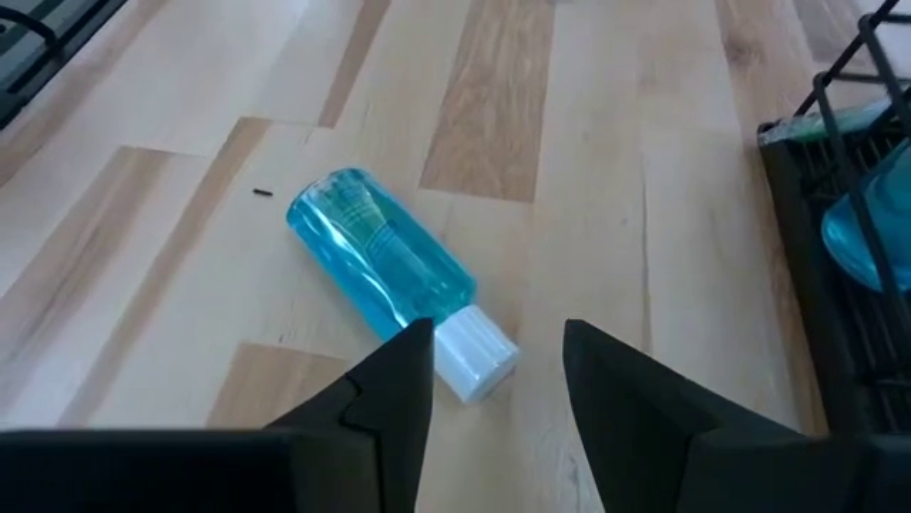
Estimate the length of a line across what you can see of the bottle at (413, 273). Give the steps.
Actual span ≈ 3.3 cm
Edges: (366, 321), (440, 247)
Span in pixels = √((440 - 366)² + (321 - 247)²) = 105 px
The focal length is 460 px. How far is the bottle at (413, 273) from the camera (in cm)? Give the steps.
Distance from the camera = focal length · actual span / span in pixels = 460 · 3.3 / 105 = 14.5 cm
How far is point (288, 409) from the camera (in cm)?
13.9
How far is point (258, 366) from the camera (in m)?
0.15
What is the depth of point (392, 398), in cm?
6.7
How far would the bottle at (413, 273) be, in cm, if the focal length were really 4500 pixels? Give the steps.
Distance from the camera = focal length · actual span / span in pixels = 4500 · 3.3 / 105 = 141.4 cm
